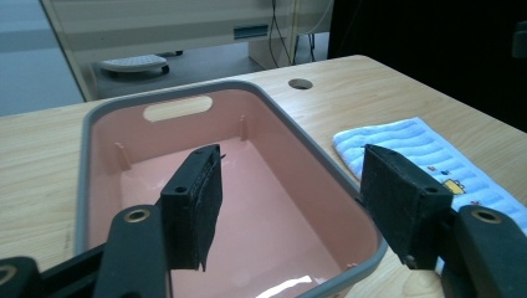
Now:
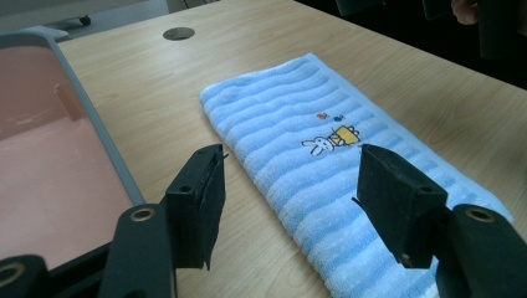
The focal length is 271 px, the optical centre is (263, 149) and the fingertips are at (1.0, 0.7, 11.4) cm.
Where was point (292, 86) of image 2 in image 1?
[404, 141]
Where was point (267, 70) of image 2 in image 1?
[383, 125]
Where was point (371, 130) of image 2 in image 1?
[474, 186]
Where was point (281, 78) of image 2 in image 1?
[394, 134]
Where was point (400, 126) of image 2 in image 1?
[499, 186]
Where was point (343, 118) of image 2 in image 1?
[449, 173]
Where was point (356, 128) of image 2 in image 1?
[461, 183]
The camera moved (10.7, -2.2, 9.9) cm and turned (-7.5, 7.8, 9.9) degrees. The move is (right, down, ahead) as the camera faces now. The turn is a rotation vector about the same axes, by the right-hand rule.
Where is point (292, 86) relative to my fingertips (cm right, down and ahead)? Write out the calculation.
In image 1: (404, 141)
Lens distortion: small
Without the rotation = (404, 141) rotated by (7.5, -7.8, -9.9) degrees = (356, 87)
Parallax in x = 356 - 292 = 64 px
Pixels from centre = 356 - 263 = 93 px
Depth = (focal length * move right - pixels from centre * move ahead) / parallax = (271 * 10.7 - 93 * 9.9) / 64 = (2899.7 - 920.7) / 64 = 1979 / 64 = 30.9 cm
Right of the camera = (x - centre x) * depth / focal length = (292 - 263) * 30.9 / 271 = 3.3 cm
Down from the camera = (y - centre y) * depth / focal length = (86 - 149) * 30.9 / 271 = -7.2 cm
From the fingertips = (right, down, depth) - fingertips = (3.3, -7.2, 30.9) - (1.0, 0.7, 11.4) = (2.3, -7.9, 19.5) cm
Would closing now pinch that exact spot? no
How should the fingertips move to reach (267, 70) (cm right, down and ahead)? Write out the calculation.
In image 1: (383, 125)
Lens distortion: small
Without the rotation = (383, 125) rotated by (7.5, -7.8, -9.9) degrees = (335, 74)
Parallax in x = 335 - 267 = 68 px
Pixels from centre = 335 - 263 = 72 px
Depth = (focal length * move right - pixels from centre * move ahead) / parallax = (271 * 10.7 - 72 * 9.9) / 68 = (2899.7 - 712.8) / 68 = 2186.9 / 68 = 32.2 cm
Right of the camera = (x - centre x) * depth / focal length = (267 - 263) * 32.2 / 271 = 0.5 cm
Down from the camera = (y - centre y) * depth / focal length = (70 - 149) * 32.2 / 271 = -9.4 cm
From the fingertips = (right, down, depth) - fingertips = (0.5, -9.4, 32.2) - (1.0, 0.7, 11.4) = (-0.5, -10.1, 20.8) cm
Would closing now pinch that exact spot? no
